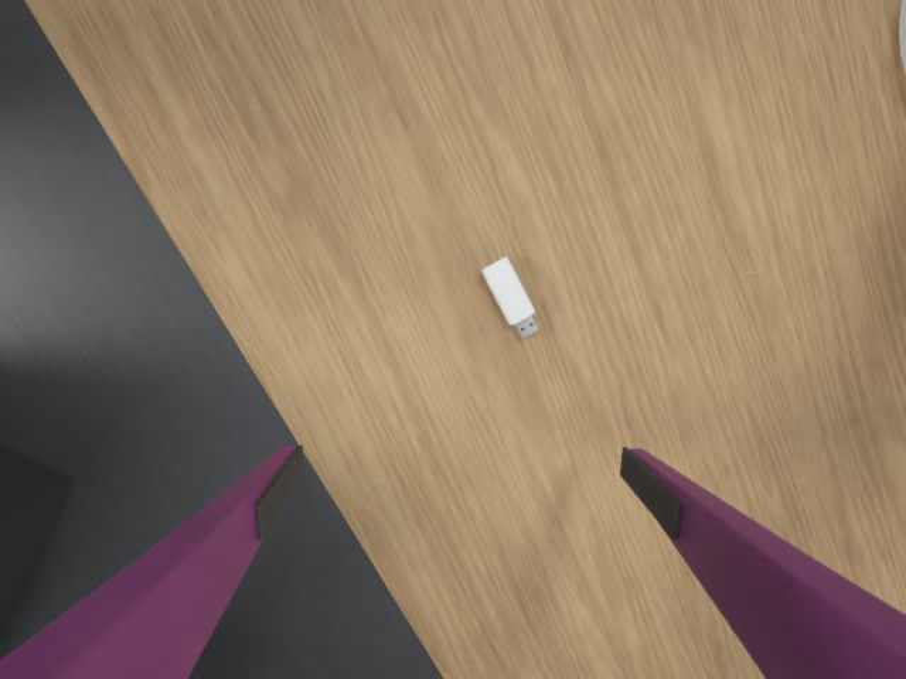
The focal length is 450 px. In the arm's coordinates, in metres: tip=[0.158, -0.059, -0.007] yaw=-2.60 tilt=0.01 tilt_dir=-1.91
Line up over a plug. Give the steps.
Plug: pixel (511, 296)
Spot straight below the gripper: (458, 417)
Error right in the picture ~ 0.019 m
Error up in the picture ~ 0.051 m
Picture right, in the arm's axes = (cos(yaw), sin(yaw)) = (cos(-2.60), sin(-2.60)) = (-0.857, -0.516)
Picture up, in the arm's axes = (-sin(yaw), cos(yaw)) = (0.516, -0.857)
Move = error right * picture right + error up * picture up = 0.019 * (-0.857, -0.516) + 0.051 * (0.516, -0.857) = (0.010, -0.054) m
New position = tip + move = (0.158, -0.059) + (0.010, -0.054) = (0.168, -0.113) m
Distance to move = sqrt(0.010**2 + (-0.054)**2) = 0.055 m
Lined up before moving (within 0.02 m)? 0.055 >= 0.02, so no
